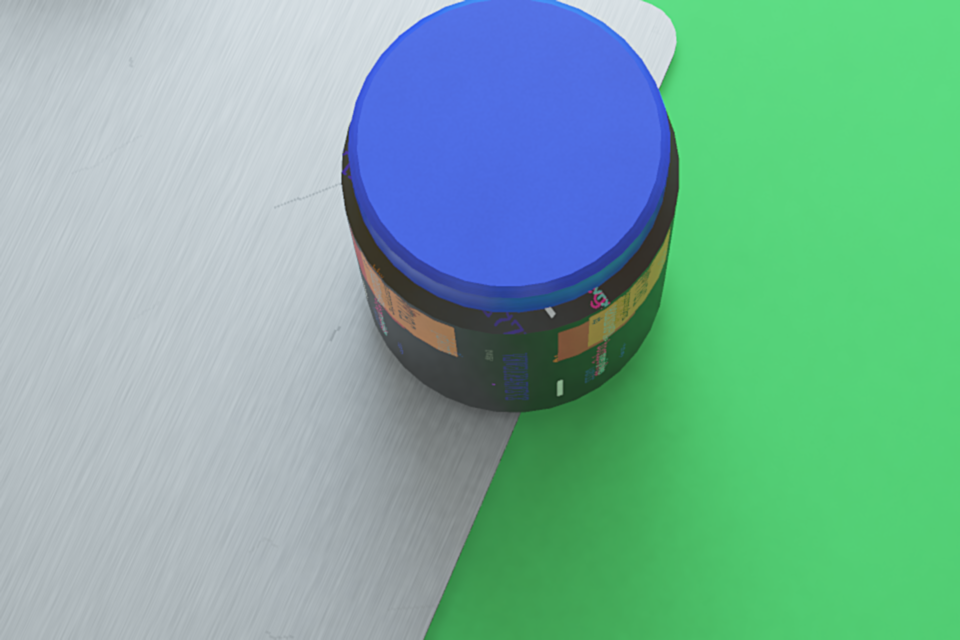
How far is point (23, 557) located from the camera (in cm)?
62.3

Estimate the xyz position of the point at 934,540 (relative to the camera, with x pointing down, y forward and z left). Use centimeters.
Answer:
(5.3, 62.2, -11.0)

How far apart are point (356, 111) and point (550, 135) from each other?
0.137ft

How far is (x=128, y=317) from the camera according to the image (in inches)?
25.15

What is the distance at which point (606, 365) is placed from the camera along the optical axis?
60.9cm

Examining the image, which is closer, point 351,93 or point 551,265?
point 551,265

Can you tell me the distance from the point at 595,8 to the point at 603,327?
11.8 centimetres

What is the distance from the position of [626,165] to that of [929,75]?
0.142 m

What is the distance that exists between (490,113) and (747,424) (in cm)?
12.6

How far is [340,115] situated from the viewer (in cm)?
65.2

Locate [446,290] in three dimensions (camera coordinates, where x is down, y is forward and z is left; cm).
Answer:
(-0.6, 54.2, 0.7)

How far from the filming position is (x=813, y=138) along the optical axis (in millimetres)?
650

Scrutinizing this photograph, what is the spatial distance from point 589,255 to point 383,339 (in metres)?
0.104

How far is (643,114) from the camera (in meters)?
0.545

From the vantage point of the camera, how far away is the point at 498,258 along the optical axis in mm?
538

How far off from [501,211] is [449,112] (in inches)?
0.97

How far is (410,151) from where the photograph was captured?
544 millimetres

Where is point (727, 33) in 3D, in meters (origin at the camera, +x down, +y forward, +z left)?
(-0.073, 0.658, -0.063)

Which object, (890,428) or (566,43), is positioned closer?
(566,43)

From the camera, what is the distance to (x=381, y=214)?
0.541m
